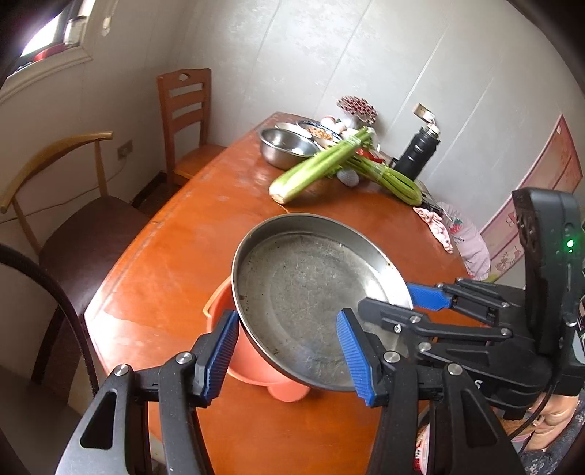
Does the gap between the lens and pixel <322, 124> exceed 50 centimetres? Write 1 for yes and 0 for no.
1

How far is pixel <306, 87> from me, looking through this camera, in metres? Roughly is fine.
It's roughly 0.90 metres from the lens.

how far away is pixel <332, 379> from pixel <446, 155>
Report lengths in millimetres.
Approximately 1443 millimetres.

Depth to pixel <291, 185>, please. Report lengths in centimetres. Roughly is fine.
It's 42 centimetres away.

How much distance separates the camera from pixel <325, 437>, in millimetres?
Looks like 196 millimetres.

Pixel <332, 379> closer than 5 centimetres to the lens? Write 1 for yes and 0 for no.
0

